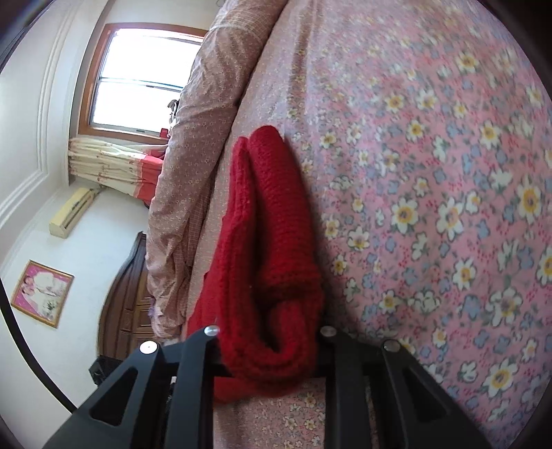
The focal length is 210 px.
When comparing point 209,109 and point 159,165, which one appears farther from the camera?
point 159,165

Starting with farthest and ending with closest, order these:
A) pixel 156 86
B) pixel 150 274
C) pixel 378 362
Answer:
pixel 156 86, pixel 150 274, pixel 378 362

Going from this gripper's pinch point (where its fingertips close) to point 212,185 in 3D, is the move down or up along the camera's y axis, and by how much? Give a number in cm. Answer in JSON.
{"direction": "up", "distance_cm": 17.2}

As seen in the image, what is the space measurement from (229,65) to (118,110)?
2.694 meters

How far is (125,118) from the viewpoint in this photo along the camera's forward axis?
6.657 feet

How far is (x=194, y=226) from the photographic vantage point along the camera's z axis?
0.589 meters

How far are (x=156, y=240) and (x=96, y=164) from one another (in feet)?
8.480

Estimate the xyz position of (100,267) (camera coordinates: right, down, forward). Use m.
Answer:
(-1.617, 0.315, 1.575)

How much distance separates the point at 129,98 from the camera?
184.8 cm

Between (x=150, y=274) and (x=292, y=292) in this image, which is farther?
(x=150, y=274)

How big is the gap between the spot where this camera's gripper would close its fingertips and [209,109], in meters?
0.485

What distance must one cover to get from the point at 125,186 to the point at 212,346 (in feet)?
9.867

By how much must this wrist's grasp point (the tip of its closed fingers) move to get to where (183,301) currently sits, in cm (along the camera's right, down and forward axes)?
(-31.2, 21.0, 59.1)

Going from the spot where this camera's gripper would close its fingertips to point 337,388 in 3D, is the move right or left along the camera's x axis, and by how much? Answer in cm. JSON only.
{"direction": "right", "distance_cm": 2.0}

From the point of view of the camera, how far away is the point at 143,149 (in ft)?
7.125

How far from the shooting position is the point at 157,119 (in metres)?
2.171

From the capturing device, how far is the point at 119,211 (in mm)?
2250

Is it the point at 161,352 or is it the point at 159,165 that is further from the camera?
the point at 159,165

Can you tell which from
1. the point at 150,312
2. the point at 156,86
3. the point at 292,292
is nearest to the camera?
the point at 292,292

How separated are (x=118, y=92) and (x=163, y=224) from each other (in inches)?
105.50

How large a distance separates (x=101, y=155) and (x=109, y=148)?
0.142 meters

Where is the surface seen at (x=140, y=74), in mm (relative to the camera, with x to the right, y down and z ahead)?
(-1545, -1964, 1672)

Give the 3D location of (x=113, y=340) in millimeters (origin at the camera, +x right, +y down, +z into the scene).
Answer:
(-1161, 797, 1134)

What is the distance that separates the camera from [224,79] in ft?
1.347

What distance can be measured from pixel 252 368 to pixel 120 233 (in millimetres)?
2572

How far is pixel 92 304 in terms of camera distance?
1273 millimetres

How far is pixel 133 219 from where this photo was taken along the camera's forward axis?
89.45 inches
